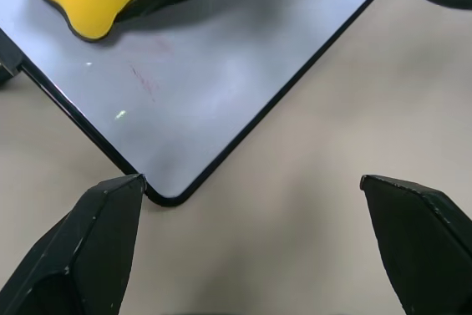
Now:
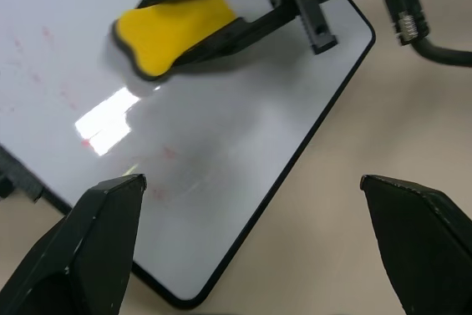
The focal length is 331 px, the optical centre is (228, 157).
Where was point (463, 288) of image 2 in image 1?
on the gripper
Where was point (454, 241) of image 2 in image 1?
on the gripper
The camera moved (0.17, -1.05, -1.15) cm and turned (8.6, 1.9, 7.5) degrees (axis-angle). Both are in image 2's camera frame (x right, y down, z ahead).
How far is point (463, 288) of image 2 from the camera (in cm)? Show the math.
Match in image 1: it moves with the camera, so can't triangulate
Depth ≈ 6.2 cm
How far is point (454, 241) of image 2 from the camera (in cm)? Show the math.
Match in image 1: it moves with the camera, so can't triangulate
Depth ≈ 6.5 cm
